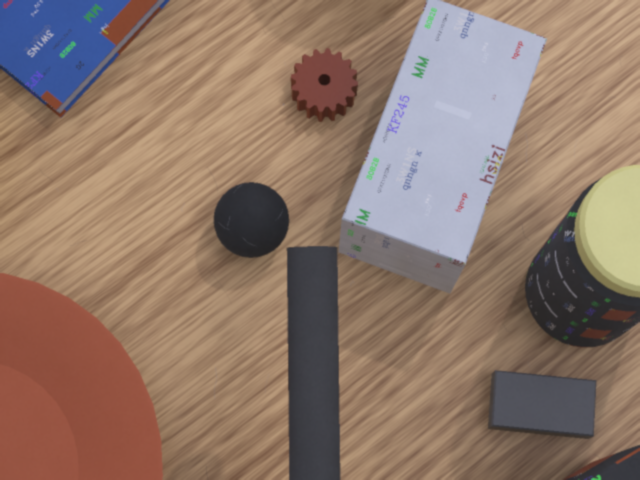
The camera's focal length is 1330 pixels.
**Distance from camera to the surface at <6, 234>: does it exceed 1100 millimeters?**
No.

**Need to know if the surface at <295, 478> is further from the camera than the box at <440, 145>.**
No.

**distance camera the ball at <251, 220>
Tell me briefly.**
The ball at <251, 220> sits 679 millimeters from the camera.

